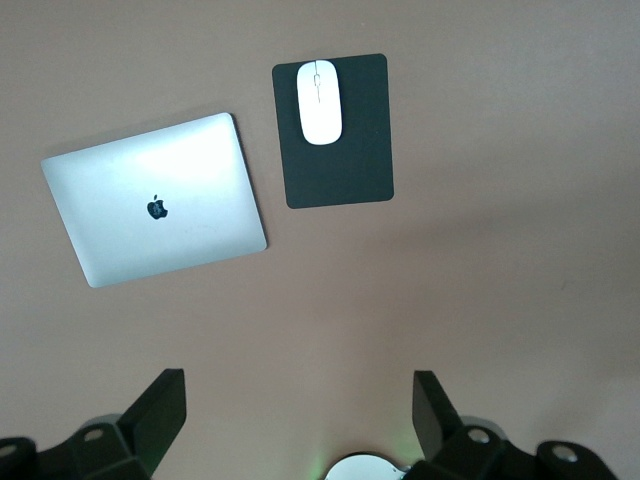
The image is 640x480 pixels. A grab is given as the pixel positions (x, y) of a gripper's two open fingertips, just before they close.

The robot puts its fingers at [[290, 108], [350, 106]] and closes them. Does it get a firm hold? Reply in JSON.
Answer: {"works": true}

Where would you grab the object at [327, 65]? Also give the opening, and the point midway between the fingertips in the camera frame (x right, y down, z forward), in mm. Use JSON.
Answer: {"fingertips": [[293, 107], [346, 101]], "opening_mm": 77, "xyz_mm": [-4, -201, 558]}

